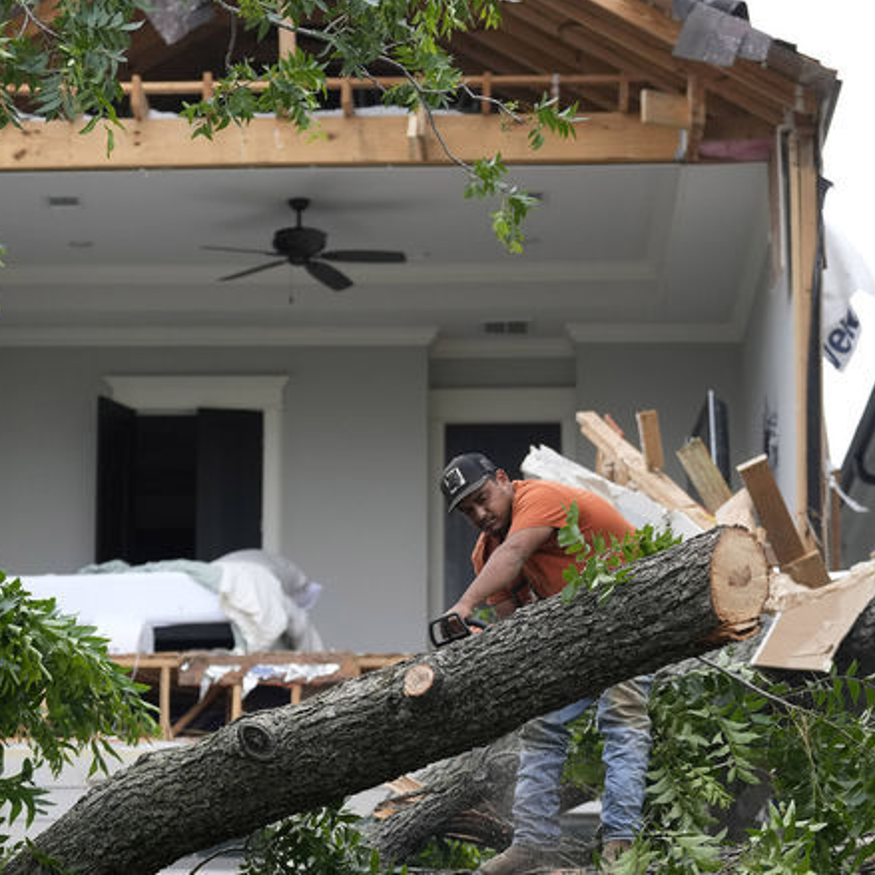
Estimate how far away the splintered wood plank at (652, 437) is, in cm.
1289.1
